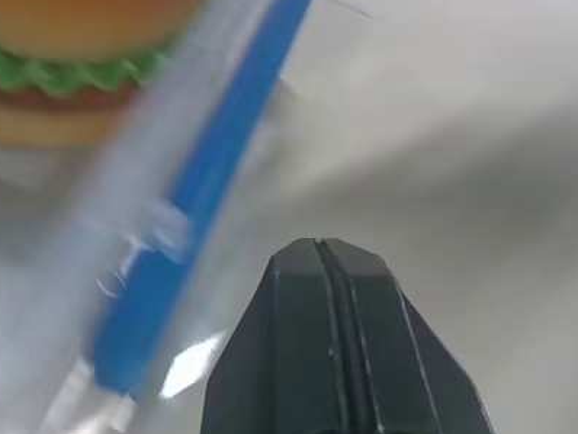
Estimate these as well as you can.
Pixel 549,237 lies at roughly 21.1 cm from the camera.
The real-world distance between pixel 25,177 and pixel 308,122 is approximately 10.1 cm.
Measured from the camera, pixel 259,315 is 7.1 cm away.
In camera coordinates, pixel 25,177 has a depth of 17.4 cm.
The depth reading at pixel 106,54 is 15.5 cm.
